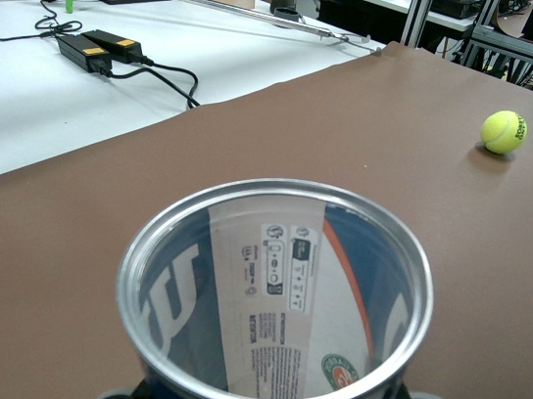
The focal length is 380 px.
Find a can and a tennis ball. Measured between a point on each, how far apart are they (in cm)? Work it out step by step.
Can: at (274, 295), depth ≈ 16.4 cm
Tennis ball: at (503, 131), depth ≈ 60.1 cm
Difference in the image plane ≈ 38.3 cm
Depth difference = 60.1 − 16.4 = 43.7 cm
Distance = √(difference in the image plane² + depth difference²) = √(38.3² + 43.7²) = 58.1 cm
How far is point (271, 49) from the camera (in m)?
0.890
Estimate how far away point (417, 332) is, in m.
0.101
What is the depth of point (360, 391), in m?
0.087
